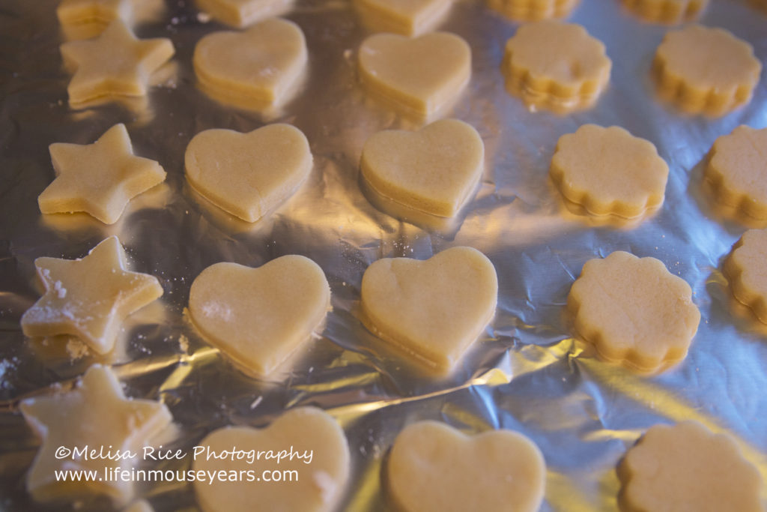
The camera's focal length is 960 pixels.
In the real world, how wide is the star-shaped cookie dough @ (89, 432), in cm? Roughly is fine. about 4 centimetres
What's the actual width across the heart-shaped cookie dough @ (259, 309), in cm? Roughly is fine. about 4 centimetres
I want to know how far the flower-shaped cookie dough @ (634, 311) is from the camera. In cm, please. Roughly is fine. about 27 centimetres
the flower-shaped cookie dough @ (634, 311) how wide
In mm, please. about 37 millimetres
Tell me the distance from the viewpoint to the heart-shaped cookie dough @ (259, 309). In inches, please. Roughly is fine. about 10 inches
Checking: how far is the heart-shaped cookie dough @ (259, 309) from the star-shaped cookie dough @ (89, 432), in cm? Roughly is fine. about 5 centimetres
